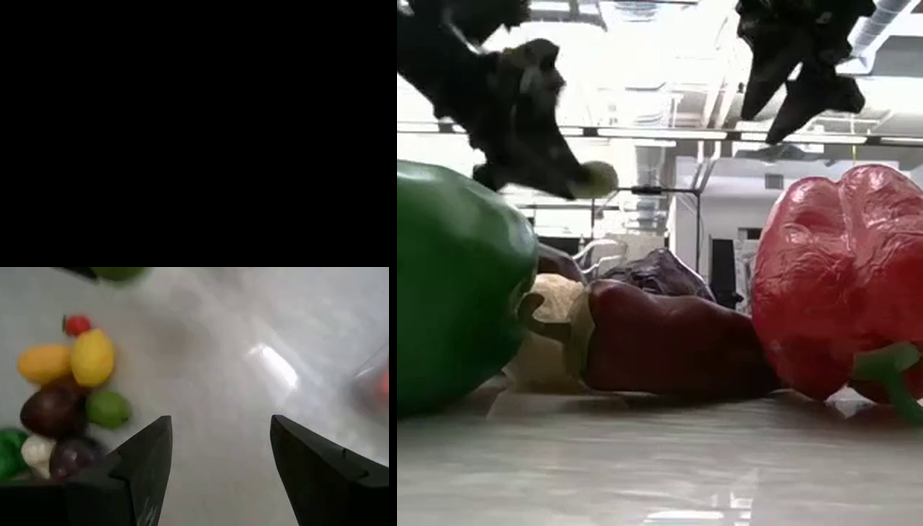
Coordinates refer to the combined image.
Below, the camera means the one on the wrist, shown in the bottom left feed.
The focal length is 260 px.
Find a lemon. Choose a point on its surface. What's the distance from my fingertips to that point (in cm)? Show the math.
Where the fingertips would meet: pixel (222, 427), depth ~ 10.9 cm
Lemon: pixel (92, 357), depth ~ 30.4 cm
Forward = object depth - fingertip depth = 30.4 - 10.9 = 19.5 cm
Right of the fingertips ~ -13.4 cm
Down from the fingertips ~ -4.9 cm
Total distance = sqrt(forward**2 + right**2 + down**2) = sqrt(19.5**2 + (-13.4)**2 + (-4.9)**2) = 24.2 cm
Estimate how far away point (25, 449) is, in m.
0.310
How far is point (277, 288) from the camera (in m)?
0.307
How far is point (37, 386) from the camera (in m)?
0.369
